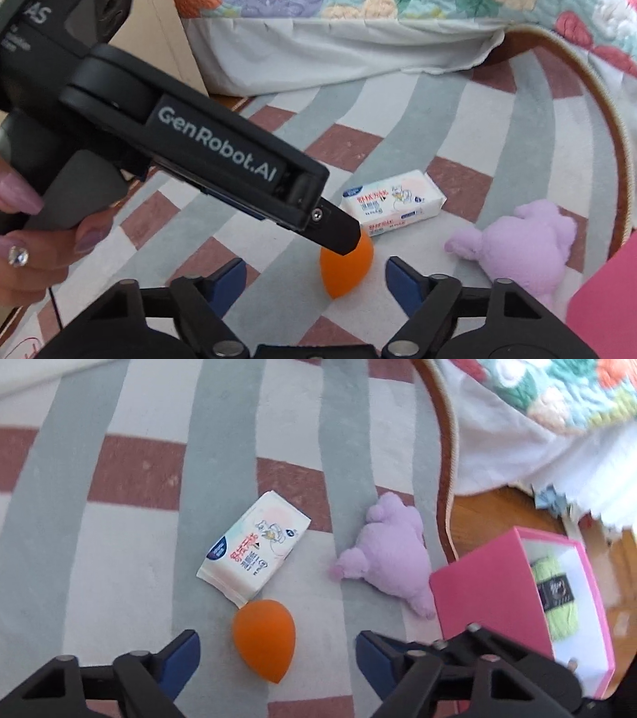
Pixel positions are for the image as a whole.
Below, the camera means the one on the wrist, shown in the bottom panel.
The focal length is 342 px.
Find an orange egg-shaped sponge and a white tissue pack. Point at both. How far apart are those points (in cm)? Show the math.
Orange egg-shaped sponge: at (266, 645), depth: about 19.9 cm
White tissue pack: at (253, 554), depth: about 23.0 cm
Offset across the image: about 5.5 cm
Depth offset = 23.0 - 19.9 = 3.1 cm
Straight-line distance = sqrt(offset across the image^2 + depth offset^2) = sqrt(5.5^2 + 3.1^2) = 6.3 cm
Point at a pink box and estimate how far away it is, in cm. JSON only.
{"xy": [501, 595], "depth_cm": 23.8}
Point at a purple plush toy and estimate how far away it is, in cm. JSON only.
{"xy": [393, 554], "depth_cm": 26.4}
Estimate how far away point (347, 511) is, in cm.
31.3
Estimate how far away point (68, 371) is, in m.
0.238
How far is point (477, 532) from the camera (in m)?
0.409
